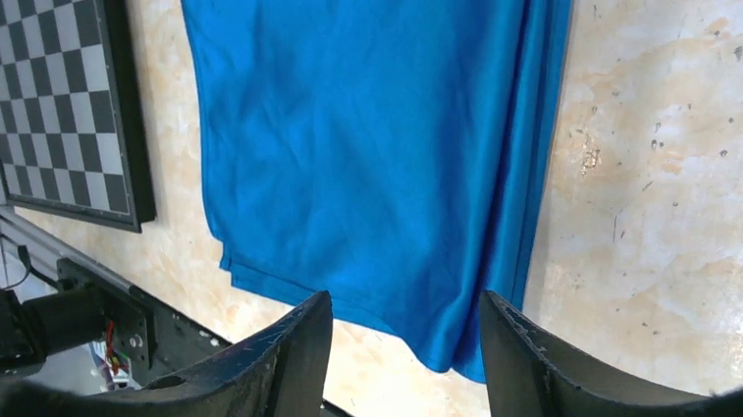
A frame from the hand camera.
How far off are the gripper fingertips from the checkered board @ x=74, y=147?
roughly 430 mm
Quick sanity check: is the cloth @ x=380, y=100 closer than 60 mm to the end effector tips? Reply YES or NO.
NO
